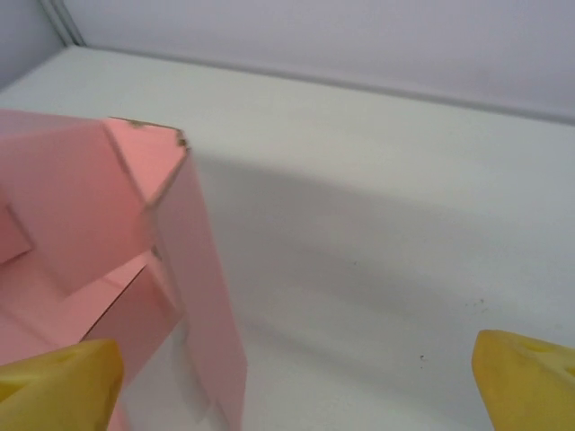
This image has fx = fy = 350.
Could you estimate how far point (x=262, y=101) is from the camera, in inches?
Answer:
19.0 in.
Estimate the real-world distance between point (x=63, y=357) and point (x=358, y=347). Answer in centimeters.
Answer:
Straight line: 23.2 cm.
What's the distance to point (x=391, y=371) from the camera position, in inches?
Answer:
About 10.3 in from the camera.
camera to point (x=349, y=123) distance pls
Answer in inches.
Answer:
Maybe 17.4 in.
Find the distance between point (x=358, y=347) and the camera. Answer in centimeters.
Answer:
Close to 27.4 cm.
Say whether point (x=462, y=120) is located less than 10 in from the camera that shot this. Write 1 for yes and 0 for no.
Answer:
0
